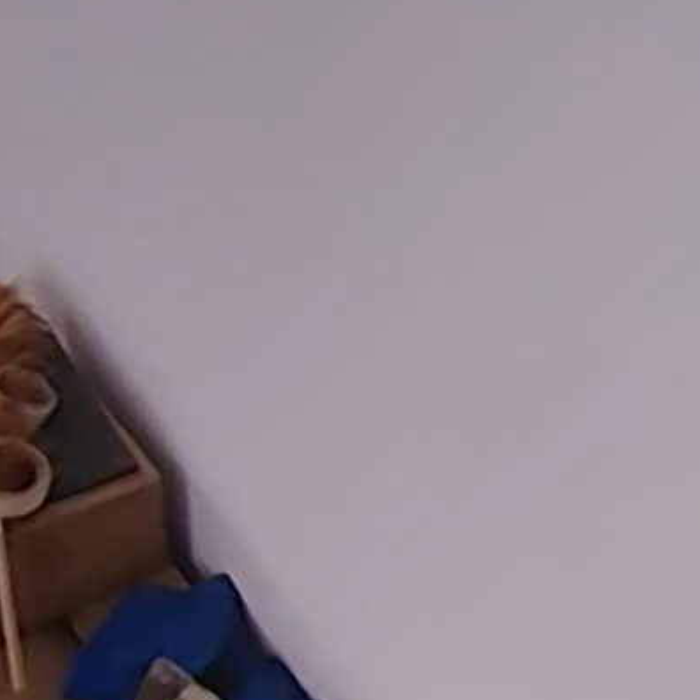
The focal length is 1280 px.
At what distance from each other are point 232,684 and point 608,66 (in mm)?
885

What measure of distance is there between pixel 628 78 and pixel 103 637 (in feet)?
3.12

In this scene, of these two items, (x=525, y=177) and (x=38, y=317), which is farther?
(x=38, y=317)

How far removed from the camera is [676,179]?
1.55 metres

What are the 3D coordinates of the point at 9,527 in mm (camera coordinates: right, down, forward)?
(-417, 217, 1600)

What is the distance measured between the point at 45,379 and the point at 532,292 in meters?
0.69

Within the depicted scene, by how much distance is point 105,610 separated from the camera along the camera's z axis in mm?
1711

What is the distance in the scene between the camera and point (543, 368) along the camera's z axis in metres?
1.62

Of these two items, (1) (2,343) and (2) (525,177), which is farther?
(1) (2,343)

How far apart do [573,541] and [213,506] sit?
477 mm

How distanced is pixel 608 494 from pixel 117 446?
654 millimetres

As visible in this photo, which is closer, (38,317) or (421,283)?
(421,283)

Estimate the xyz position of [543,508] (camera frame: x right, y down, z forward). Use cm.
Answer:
(24.0, 19.6, 159.2)

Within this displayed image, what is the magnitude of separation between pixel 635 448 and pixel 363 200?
1.559 feet

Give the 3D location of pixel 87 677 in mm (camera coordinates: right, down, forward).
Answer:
(-311, 389, 1554)

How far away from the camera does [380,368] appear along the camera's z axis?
5.540ft

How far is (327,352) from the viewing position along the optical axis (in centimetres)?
169.3

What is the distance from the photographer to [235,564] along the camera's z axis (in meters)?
1.74

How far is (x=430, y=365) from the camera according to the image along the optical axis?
170.7 centimetres

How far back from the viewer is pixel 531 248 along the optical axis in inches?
63.63

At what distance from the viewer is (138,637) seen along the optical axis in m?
1.63
